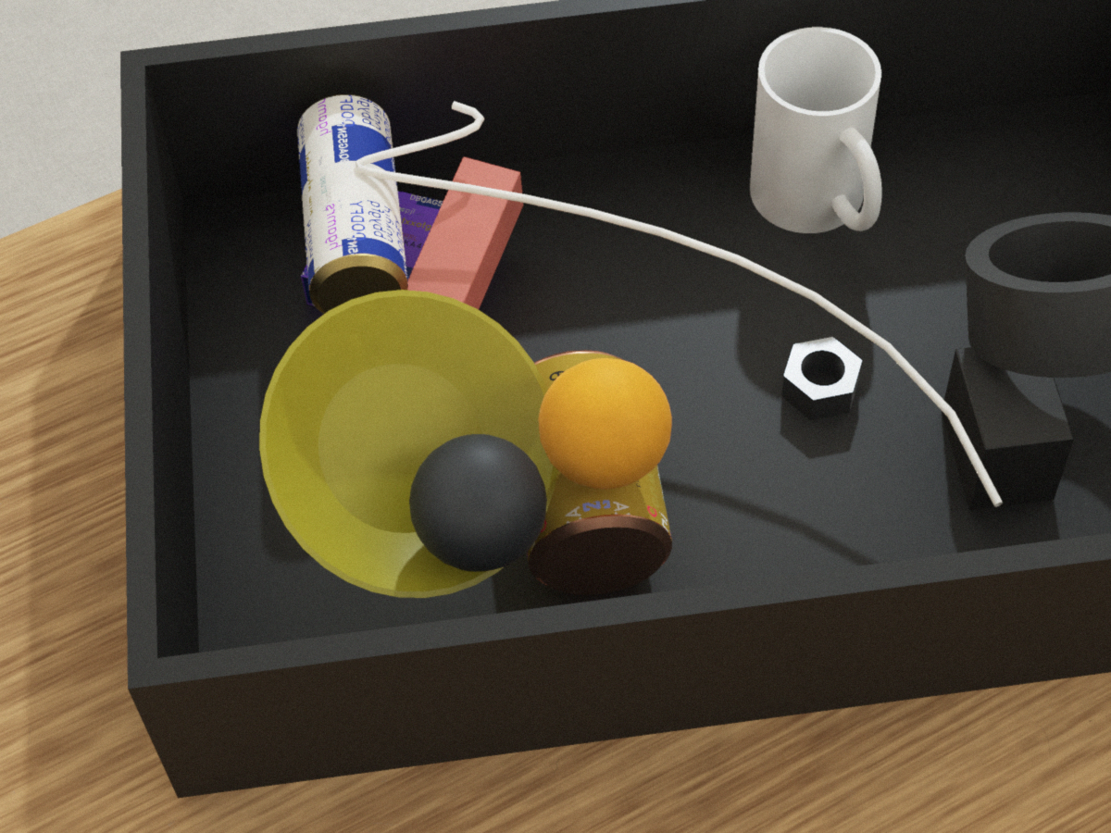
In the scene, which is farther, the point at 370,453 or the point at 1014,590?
the point at 370,453

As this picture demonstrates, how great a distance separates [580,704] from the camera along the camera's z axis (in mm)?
965

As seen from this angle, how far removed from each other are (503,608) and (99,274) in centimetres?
33.5

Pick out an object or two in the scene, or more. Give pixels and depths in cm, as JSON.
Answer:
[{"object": "nut", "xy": [822, 361], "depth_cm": 111.4}, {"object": "can", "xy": [348, 203], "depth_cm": 107.6}]

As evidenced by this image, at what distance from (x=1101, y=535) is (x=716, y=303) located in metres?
0.305

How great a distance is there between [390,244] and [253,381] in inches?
4.96

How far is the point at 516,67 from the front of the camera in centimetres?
115.0

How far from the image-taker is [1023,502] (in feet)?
3.499

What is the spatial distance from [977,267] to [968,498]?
125mm

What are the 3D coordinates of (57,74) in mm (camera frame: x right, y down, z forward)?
(-592, -407, 2376)

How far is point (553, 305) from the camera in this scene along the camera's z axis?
1.154 m

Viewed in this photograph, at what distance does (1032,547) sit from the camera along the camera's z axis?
91.9 cm

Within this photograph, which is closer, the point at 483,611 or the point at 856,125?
the point at 483,611

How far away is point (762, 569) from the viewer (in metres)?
1.051

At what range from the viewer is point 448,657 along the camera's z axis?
908 mm

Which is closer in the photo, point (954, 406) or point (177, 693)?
point (177, 693)

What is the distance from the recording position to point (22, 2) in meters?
2.448

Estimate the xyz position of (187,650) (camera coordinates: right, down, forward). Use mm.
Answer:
(-183, 116, 994)
